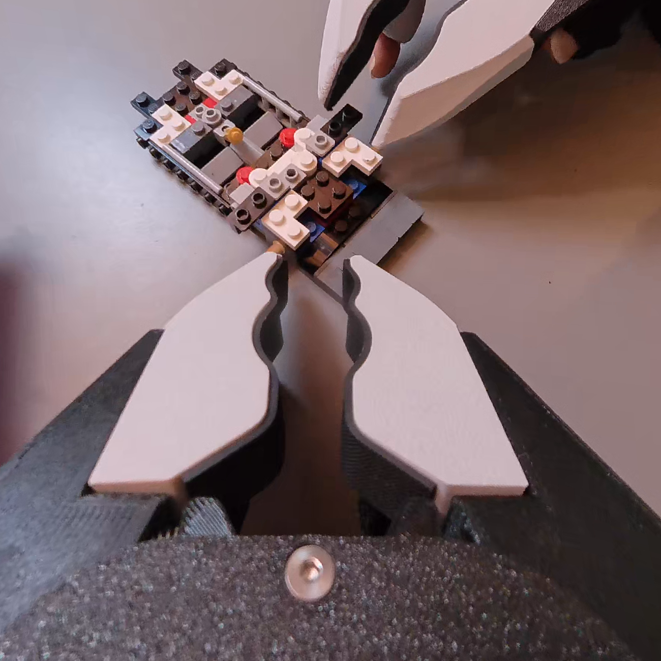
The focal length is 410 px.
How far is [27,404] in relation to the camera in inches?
5.58

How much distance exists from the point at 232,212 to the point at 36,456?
0.370ft

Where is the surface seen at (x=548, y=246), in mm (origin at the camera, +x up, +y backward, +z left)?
(34, -160, -84)

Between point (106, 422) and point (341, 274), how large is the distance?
3.78 inches

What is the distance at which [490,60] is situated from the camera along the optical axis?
0.118 m

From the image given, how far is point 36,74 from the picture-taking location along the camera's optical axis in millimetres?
177

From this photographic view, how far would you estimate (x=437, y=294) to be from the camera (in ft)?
0.506

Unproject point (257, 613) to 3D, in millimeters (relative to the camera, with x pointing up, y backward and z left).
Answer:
(-31, -49, 8)

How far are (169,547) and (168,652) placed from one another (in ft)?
0.034

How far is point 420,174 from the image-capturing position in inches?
6.57

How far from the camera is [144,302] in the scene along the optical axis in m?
0.152

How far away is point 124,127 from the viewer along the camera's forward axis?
0.171m

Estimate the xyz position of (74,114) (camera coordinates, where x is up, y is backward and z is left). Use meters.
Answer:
(0.099, -0.172, 0.116)

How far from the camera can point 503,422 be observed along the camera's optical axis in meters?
0.076

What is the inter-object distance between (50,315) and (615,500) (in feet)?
0.566

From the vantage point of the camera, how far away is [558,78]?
7.16 inches
